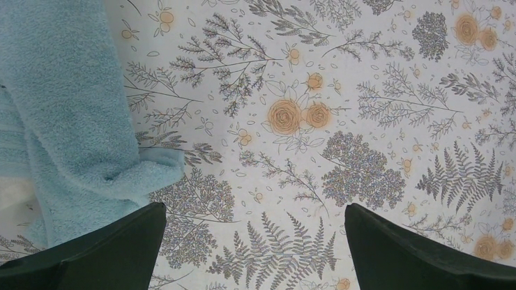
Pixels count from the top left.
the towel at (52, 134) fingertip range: 6.5 inches
